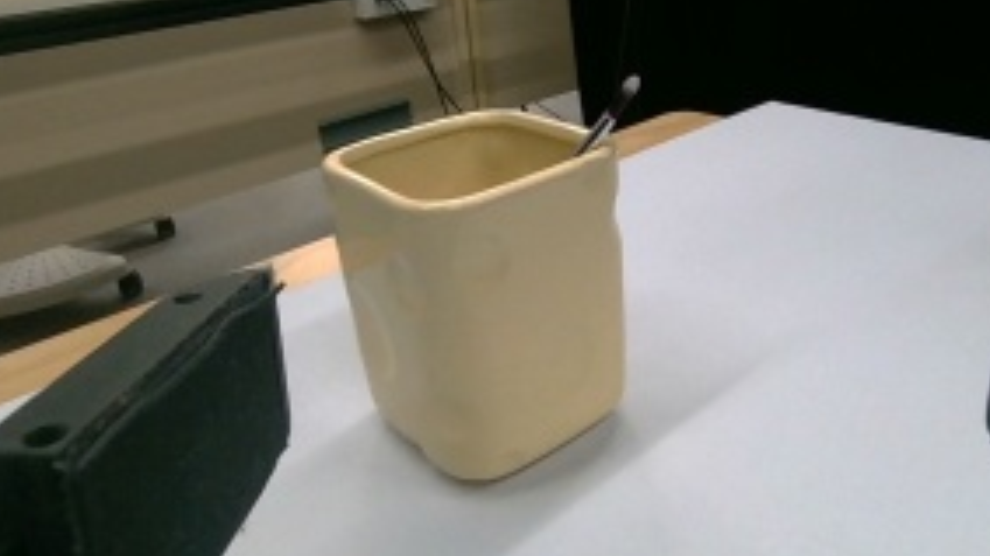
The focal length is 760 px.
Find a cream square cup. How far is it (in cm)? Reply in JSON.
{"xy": [477, 229], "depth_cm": 22.1}
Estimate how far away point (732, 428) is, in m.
0.285
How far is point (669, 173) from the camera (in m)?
0.533
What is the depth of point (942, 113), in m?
1.322
